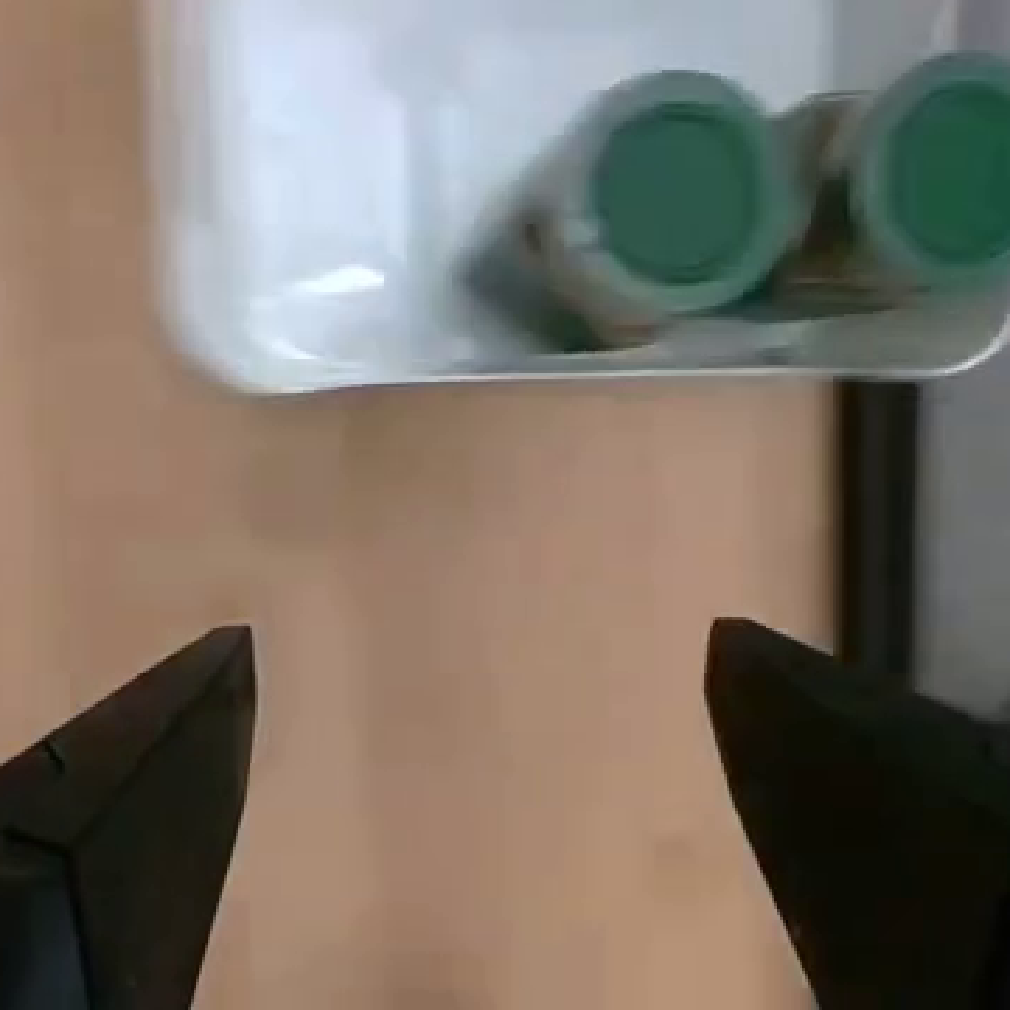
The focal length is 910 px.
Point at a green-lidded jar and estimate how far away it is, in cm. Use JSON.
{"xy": [669, 206], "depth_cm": 16.8}
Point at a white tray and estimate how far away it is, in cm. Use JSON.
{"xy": [357, 116], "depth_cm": 26.6}
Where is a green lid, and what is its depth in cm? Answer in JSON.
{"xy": [960, 169], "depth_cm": 17.0}
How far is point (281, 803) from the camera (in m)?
0.294
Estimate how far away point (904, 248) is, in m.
0.172
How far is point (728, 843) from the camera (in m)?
0.307
